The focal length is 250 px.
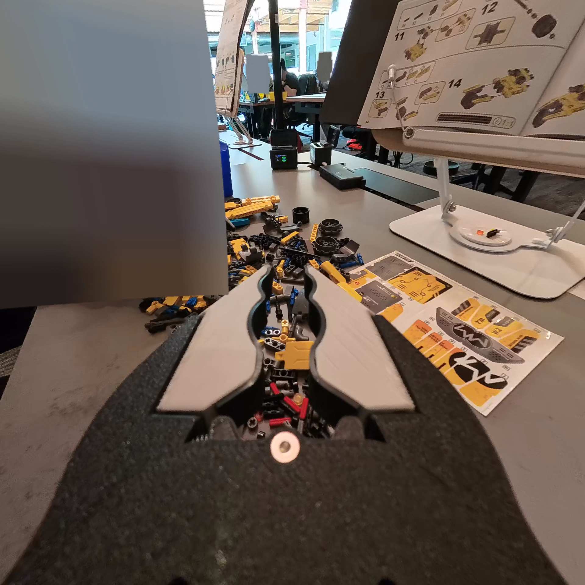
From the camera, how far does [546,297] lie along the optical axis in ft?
0.85

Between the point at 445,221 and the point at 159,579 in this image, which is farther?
the point at 445,221

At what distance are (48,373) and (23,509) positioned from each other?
0.11 metres

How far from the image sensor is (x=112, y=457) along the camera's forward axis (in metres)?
0.05

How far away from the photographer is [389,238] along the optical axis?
14.93 inches

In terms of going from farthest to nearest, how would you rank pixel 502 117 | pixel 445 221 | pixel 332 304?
1. pixel 445 221
2. pixel 502 117
3. pixel 332 304

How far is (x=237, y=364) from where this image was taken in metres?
0.08

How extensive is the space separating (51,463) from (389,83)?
48.9 centimetres

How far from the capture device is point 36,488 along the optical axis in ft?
0.53

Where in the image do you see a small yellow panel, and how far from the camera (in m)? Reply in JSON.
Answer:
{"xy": [296, 354], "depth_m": 0.212}

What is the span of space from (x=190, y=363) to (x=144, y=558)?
0.04 metres

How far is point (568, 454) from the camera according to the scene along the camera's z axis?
0.521 ft

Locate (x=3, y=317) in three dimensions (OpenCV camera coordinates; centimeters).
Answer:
(-41.4, 3.6, 35.1)

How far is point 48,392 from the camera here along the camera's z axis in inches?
8.31

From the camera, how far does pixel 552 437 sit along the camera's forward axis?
0.545ft

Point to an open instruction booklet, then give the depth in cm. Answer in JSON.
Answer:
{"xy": [474, 63], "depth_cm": 23.4}

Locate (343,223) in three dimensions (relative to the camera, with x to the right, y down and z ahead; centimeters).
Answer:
(8.8, -11.9, 42.5)

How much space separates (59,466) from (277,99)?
178.4 cm

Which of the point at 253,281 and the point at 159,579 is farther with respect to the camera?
the point at 253,281
